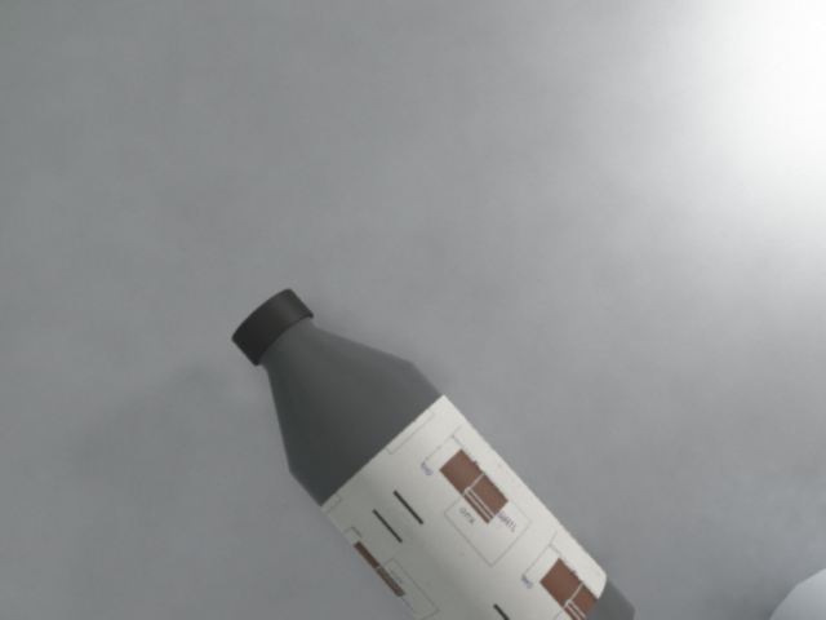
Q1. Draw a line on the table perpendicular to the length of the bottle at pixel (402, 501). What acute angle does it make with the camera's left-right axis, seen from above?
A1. 43 degrees

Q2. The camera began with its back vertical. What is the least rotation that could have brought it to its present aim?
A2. 82 degrees

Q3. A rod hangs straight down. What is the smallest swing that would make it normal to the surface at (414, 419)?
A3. 32 degrees

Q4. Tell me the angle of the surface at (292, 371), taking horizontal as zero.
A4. 32 degrees

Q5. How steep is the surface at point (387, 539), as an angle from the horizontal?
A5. 36 degrees

